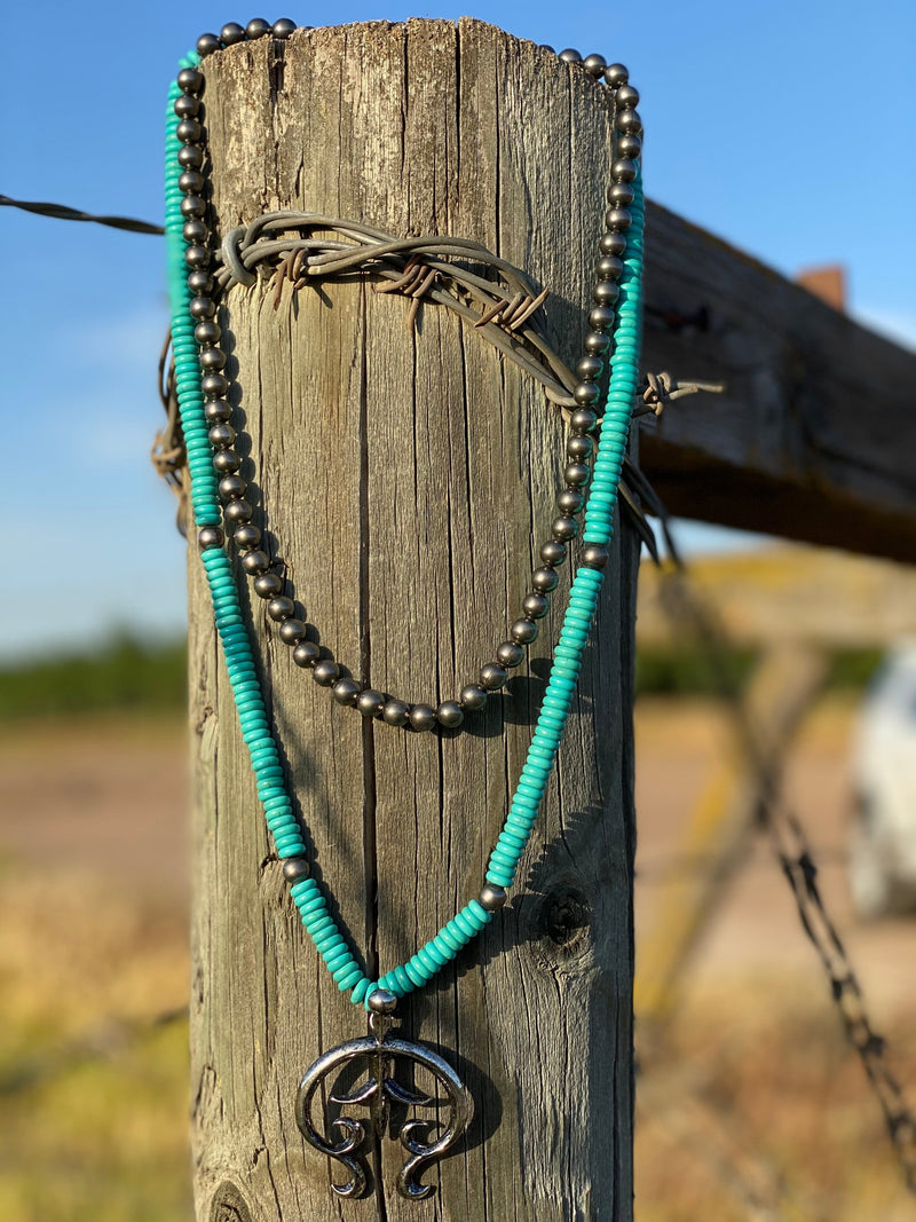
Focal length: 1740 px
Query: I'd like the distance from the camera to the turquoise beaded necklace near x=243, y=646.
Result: 53 centimetres.
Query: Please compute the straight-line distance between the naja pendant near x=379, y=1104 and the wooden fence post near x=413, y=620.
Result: 14 centimetres.
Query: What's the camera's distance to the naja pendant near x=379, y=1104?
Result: 51 centimetres.
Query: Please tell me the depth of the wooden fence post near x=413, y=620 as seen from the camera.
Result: 53 centimetres.
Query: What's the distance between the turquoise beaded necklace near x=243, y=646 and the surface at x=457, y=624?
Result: 7 centimetres.
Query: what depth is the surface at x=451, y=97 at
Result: 52 centimetres.
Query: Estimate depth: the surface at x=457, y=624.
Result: 53 centimetres.
